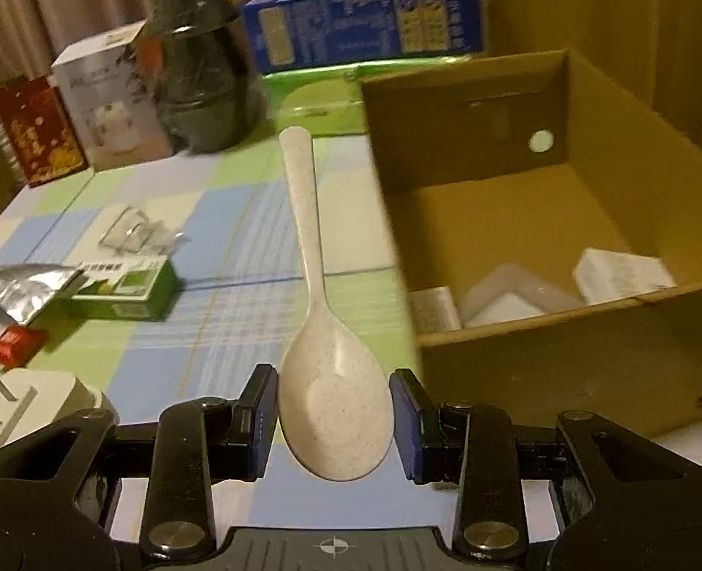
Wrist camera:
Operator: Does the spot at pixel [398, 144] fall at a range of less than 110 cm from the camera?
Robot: yes
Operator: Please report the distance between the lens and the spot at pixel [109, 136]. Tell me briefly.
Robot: It's about 69.3 cm away.
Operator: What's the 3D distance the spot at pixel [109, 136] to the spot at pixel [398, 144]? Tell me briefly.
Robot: approx 43.6 cm
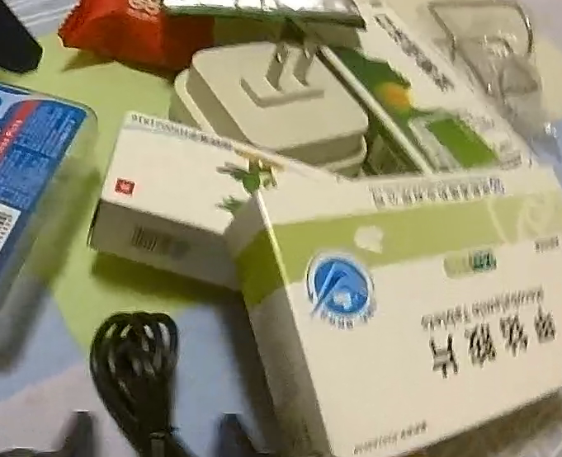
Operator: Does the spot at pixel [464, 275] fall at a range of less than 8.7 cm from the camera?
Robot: no
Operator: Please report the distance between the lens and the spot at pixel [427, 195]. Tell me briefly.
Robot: It's about 16.7 cm away.
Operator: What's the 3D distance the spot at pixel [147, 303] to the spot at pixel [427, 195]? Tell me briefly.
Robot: approx 8.9 cm
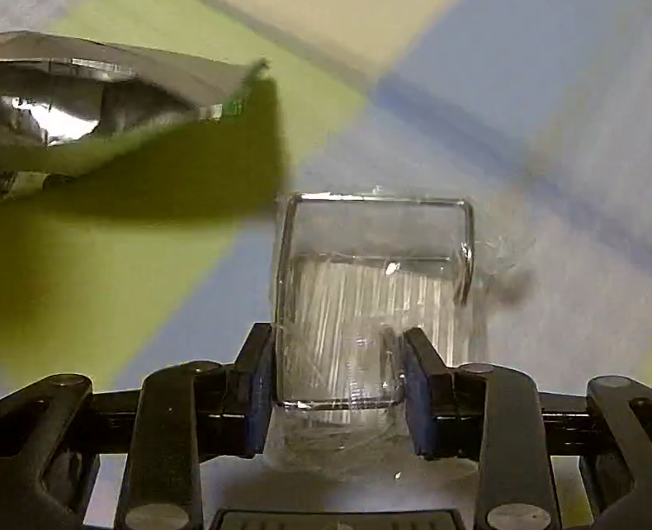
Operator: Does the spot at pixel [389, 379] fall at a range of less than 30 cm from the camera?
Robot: yes
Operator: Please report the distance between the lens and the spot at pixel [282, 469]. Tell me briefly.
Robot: It's about 17.8 cm away.
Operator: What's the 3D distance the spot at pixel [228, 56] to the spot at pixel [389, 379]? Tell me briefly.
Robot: approx 16.3 cm
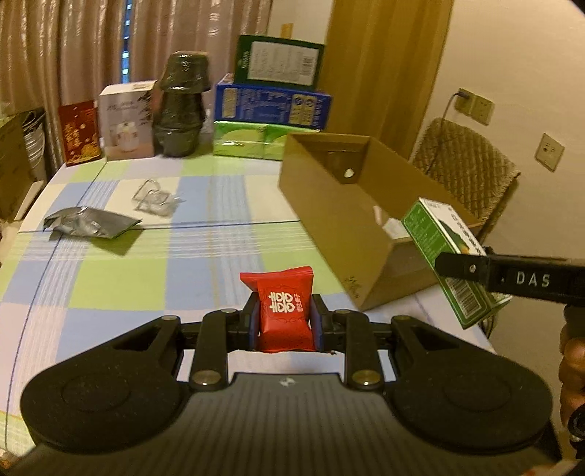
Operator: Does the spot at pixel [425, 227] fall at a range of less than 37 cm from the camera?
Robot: yes
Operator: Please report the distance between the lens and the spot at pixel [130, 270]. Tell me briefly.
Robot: It's about 35.4 cm away.
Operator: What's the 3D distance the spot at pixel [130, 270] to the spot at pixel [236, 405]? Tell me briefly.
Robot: approx 37.5 cm
